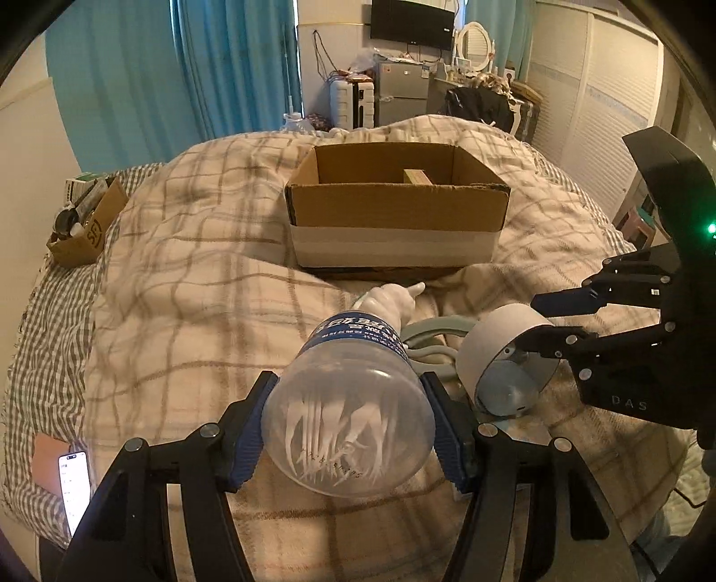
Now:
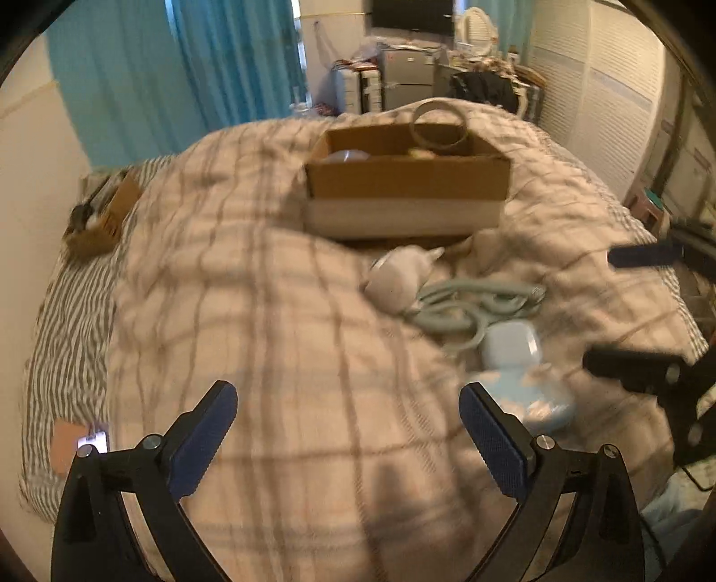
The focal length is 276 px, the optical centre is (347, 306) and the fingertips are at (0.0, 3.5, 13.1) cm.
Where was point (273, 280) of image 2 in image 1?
[249, 318]
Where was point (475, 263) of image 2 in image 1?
[464, 298]
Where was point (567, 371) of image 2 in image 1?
[555, 421]
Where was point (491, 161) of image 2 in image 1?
[489, 189]
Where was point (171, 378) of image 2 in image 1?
[144, 416]
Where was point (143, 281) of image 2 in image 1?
[120, 304]
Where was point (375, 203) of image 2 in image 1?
[360, 232]
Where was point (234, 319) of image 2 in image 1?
[206, 363]
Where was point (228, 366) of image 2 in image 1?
[199, 416]
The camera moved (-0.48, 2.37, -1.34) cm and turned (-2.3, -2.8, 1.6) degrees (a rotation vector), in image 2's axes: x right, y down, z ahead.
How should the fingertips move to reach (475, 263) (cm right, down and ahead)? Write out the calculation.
In image 1: (464, 298)
Lens distortion: too large to triangulate
Depth ≈ 26.7 cm
Right of the camera ≈ 13.4 cm
Down from the camera ≈ -4.5 cm
From the fingertips = (right, down, depth) - fingertips = (13.4, -4.5, 26.7) - (0.0, 3.5, 13.1) = (13.4, -8.0, 13.6) cm
Is that point where the fingertips would close? no
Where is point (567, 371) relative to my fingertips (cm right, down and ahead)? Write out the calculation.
In image 1: (555, 421)
Lens distortion: too large to triangulate
Depth ≈ 15.3 cm
Right of the camera ≈ 16.4 cm
Down from the camera ≈ 4.8 cm
From the fingertips = (right, down, depth) - fingertips = (16.4, 4.8, 15.3) - (0.0, 3.5, 13.1) = (16.4, 1.3, 2.2) cm
Is that point where the fingertips would close? no
